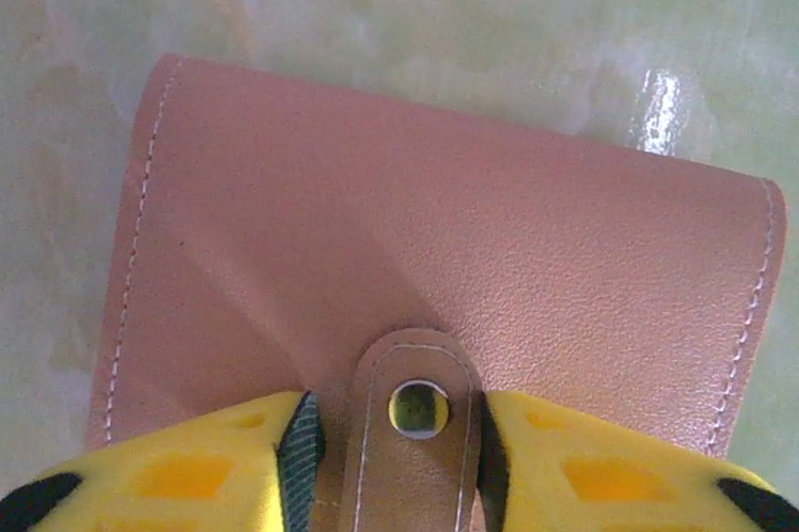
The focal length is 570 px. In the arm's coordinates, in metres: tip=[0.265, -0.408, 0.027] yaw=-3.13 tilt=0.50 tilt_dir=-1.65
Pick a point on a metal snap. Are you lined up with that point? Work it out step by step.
Metal snap: pixel (420, 408)
Spot straight below the gripper: (394, 382)
Gap right in the picture ≈ 0.004 m
Gap up in the picture ≈ -0.001 m
Picture right, in the arm's axes = (cos(yaw), sin(yaw)) = (cos(-3.13), sin(-3.13)) = (-1.000, -0.012)
Picture up, in the arm's axes = (-sin(yaw), cos(yaw)) = (0.012, -1.000)
Move = gap right × picture right + gap up × picture up = 0.004 × (-1.000, -0.012) + (-0.001) × (0.012, -1.000) = (-0.004, 0.001) m
New position = tip + move = (0.265, -0.408) + (-0.004, 0.001) = (0.261, -0.407) m
Length of the move = √((-0.004)² + 0.001²) = 0.004 m
Lined up (within 0.02 m)? 0.004 < 0.02, so yes
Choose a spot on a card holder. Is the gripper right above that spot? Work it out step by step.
Card holder: pixel (446, 248)
Spot straight below the gripper: (394, 382)
Gap right in the picture ≈ 0.008 m
Gap up in the picture ≈ 0.023 m
Picture right, in the arm's axes = (cos(yaw), sin(yaw)) = (cos(-3.13), sin(-3.13)) = (-1.000, -0.012)
Picture up, in the arm's axes = (-sin(yaw), cos(yaw)) = (0.012, -1.000)
Move = gap right × picture right + gap up × picture up = 0.008 × (-1.000, -0.012) + 0.023 × (0.012, -1.000) = (-0.008, -0.023) m
New position = tip + move = (0.265, -0.408) + (-0.008, -0.023) = (0.257, -0.431) m
Length of the move = √((-0.008)² + (-0.023)²) = 0.024 m
Lined up (within 0.02 m)? 0.024 ≥ 0.02, so no
